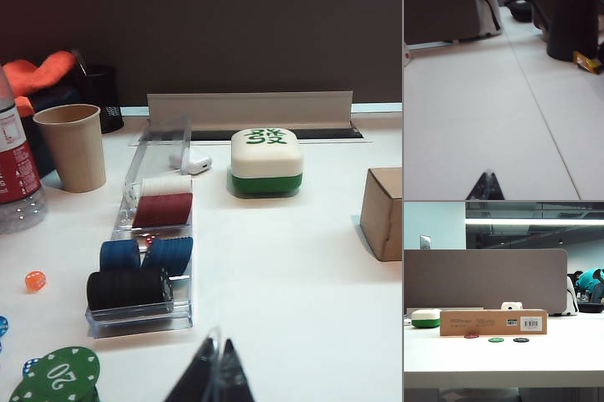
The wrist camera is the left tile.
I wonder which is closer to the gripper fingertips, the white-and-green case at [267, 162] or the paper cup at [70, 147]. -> The white-and-green case.
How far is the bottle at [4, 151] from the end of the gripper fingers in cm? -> 36.4 cm.
